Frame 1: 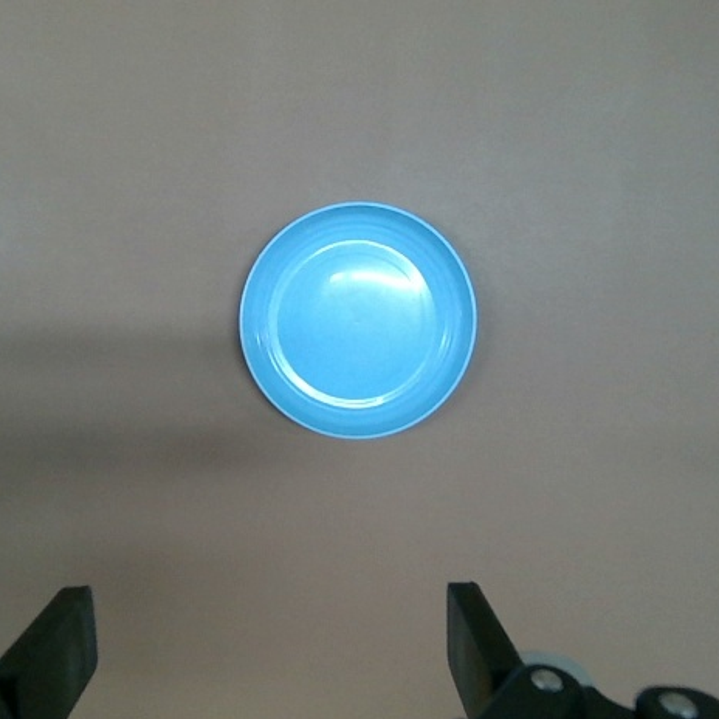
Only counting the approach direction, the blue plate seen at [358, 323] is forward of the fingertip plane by 36.0 centimeters.
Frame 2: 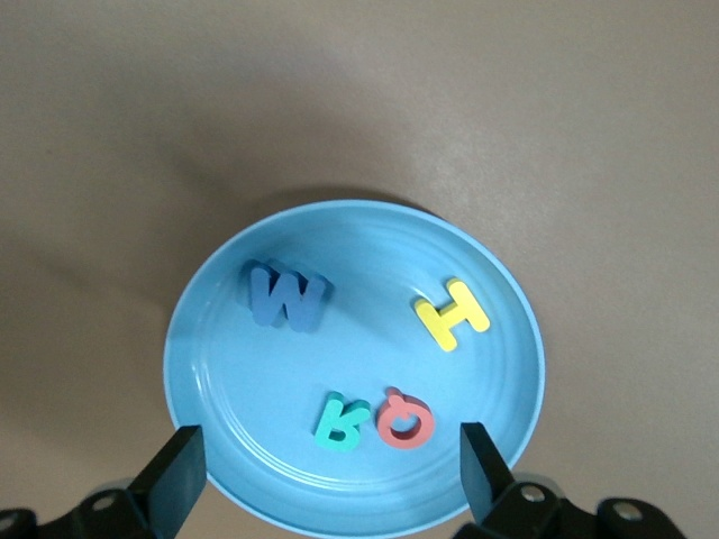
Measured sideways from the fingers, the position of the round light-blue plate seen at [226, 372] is 6.4 centimeters to the left.
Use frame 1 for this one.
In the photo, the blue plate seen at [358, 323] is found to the right of the gripper.
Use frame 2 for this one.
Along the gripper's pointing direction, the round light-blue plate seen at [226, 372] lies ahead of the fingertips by 7.7 centimeters.
